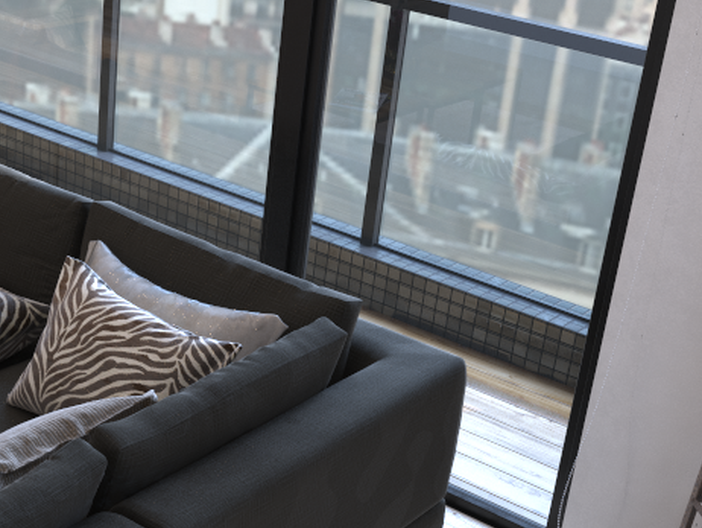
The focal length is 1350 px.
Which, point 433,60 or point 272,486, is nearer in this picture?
point 272,486

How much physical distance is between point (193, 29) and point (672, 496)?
172 cm

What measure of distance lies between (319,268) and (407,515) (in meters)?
0.86

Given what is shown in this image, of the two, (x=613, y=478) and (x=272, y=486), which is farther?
(x=613, y=478)

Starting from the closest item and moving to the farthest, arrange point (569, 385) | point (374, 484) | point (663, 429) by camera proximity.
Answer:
point (374, 484)
point (663, 429)
point (569, 385)

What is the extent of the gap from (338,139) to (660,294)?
0.93 metres

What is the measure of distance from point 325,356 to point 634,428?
792 millimetres

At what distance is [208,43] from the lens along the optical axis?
3.61 meters

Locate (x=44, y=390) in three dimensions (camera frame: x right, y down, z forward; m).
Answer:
(-0.65, 0.27, 2.82)

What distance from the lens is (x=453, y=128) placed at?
10.7 ft

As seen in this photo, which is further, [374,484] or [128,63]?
[128,63]

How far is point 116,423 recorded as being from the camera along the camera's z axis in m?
2.31

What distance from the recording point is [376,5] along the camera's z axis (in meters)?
3.28

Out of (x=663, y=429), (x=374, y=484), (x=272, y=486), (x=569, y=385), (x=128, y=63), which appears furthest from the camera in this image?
(x=128, y=63)

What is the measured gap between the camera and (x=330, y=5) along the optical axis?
11.0 feet

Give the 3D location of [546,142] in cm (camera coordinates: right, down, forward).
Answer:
(44, -28, 312)

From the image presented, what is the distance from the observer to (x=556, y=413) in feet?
10.8

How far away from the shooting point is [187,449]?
2.40m

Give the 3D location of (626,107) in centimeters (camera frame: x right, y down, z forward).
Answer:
(60, -34, 299)

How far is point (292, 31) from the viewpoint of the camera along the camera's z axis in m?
3.40

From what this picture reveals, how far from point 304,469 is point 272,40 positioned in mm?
1374

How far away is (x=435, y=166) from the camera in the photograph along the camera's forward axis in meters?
3.30

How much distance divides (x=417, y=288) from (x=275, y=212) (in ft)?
1.46
